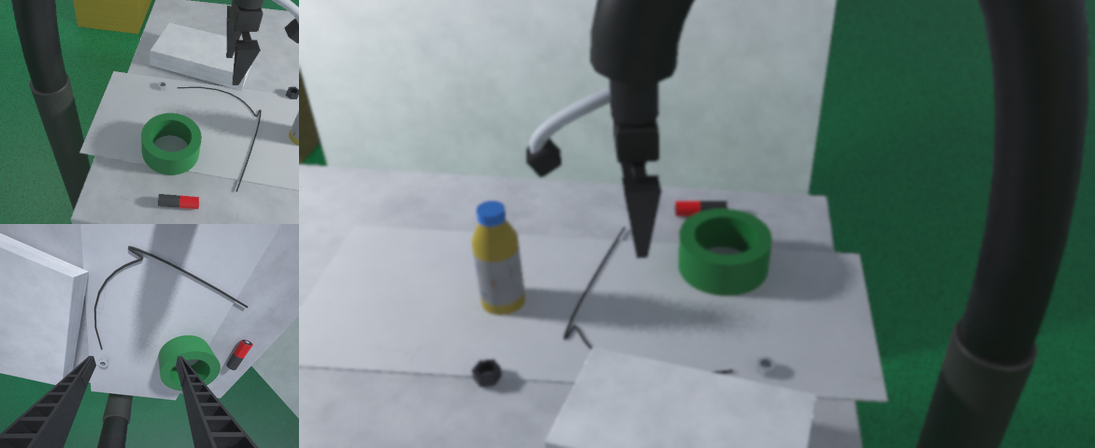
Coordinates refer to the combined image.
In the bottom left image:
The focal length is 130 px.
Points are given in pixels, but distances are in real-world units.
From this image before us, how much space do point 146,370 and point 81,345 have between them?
0.505ft

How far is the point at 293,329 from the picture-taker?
18.00 inches

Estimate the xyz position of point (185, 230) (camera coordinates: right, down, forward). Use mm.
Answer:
(45, -134, 163)

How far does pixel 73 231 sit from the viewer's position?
0.163 m

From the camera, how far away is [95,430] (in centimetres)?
206.2

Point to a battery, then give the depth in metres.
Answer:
(239, 354), 0.262 metres

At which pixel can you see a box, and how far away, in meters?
(38, 312), 0.173 meters

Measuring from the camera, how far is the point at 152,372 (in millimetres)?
312

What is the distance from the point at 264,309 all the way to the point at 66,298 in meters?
0.316

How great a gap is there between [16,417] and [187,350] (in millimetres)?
2695

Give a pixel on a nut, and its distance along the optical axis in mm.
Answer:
[102,363], 288 mm

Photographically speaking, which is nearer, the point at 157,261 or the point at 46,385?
the point at 157,261

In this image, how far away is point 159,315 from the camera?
0.748 ft

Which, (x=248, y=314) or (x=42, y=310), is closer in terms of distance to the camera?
(x=42, y=310)

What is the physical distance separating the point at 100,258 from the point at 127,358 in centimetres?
19.3

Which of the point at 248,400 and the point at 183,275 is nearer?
the point at 183,275

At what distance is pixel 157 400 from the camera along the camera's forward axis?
1589 mm

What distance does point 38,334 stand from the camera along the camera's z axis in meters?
0.192

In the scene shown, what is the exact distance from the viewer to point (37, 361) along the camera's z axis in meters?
0.223

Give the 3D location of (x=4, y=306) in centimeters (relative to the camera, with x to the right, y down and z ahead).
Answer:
(-18.9, -3.9, 16.7)
